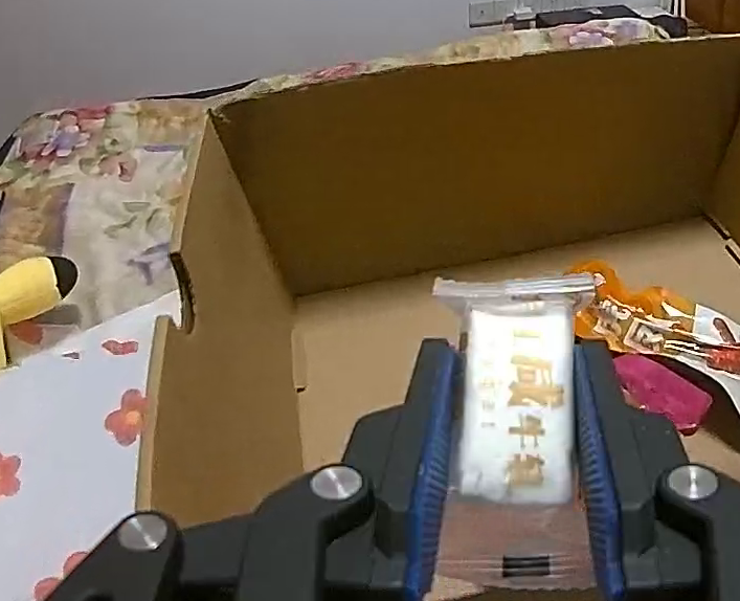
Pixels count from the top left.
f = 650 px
distance from camera to the spot at 618,87 (inches):
11.9
the spot at 264,385 compared to the spot at 467,26, nearer:
spot at 264,385
lens-to-spot at 653,599 distance (inches):
2.6
